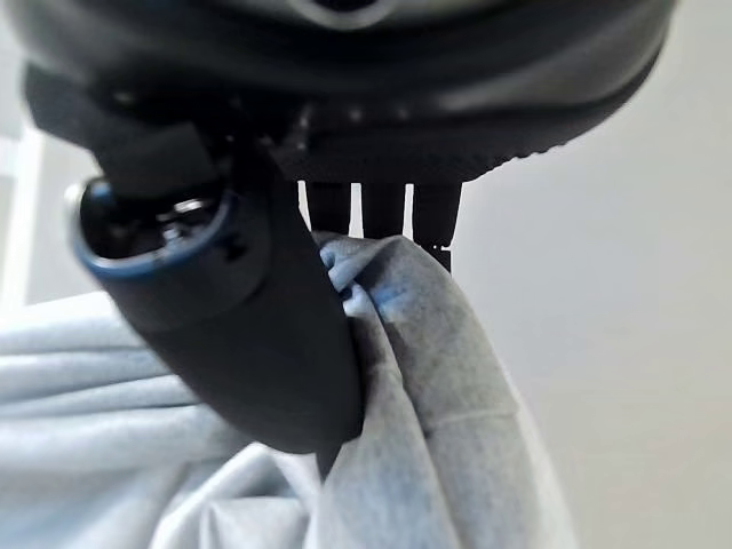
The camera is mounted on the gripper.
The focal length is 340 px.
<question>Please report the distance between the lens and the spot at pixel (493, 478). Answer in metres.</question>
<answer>0.080</answer>
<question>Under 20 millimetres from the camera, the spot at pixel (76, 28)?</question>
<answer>No.</answer>
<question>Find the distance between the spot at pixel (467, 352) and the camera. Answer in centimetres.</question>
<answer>8.7</answer>
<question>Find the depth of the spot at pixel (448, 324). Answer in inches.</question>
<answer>3.5</answer>
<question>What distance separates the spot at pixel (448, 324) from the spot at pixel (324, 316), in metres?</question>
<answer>0.035</answer>
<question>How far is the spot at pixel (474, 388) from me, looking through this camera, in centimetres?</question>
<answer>8.5</answer>
